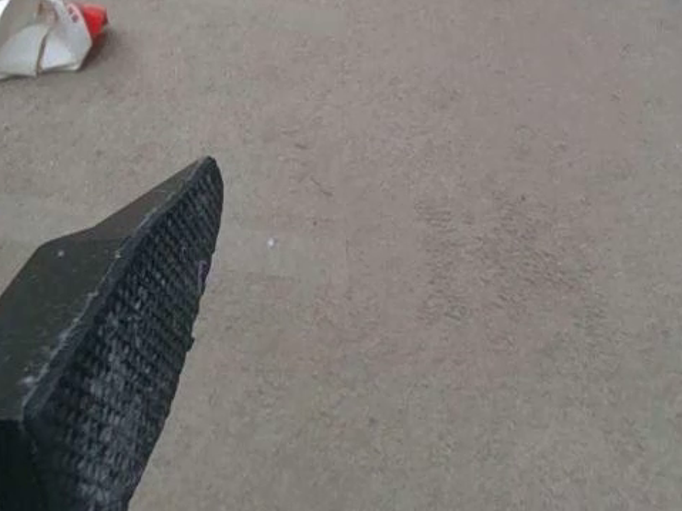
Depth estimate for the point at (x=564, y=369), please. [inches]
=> 22.4 in.
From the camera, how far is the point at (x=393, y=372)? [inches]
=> 22.3 in.
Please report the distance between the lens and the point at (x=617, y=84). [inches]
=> 35.0 in.
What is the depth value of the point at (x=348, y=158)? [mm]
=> 764 mm.
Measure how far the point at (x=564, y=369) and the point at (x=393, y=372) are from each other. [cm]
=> 14.3 cm.
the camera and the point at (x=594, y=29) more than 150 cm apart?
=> No.
